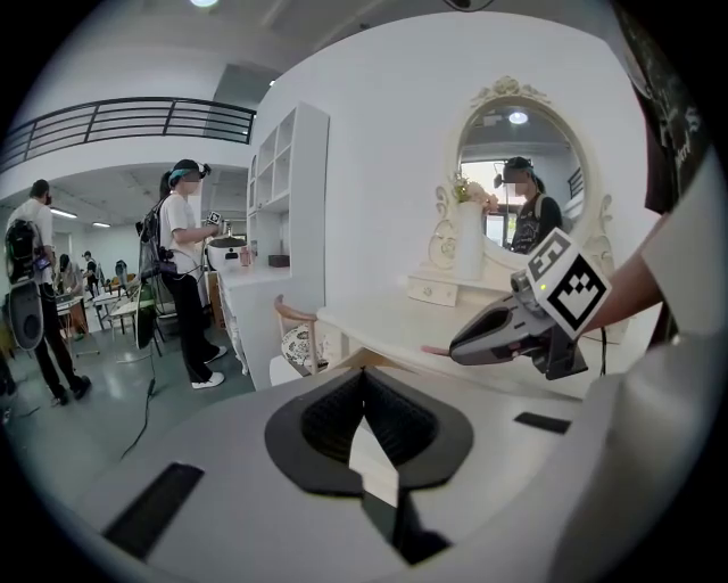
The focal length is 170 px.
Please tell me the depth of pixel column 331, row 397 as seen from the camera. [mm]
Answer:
75 millimetres
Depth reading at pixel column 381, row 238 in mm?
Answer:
812 millimetres
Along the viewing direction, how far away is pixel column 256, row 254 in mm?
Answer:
1438 millimetres
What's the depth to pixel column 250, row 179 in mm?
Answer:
1393 millimetres
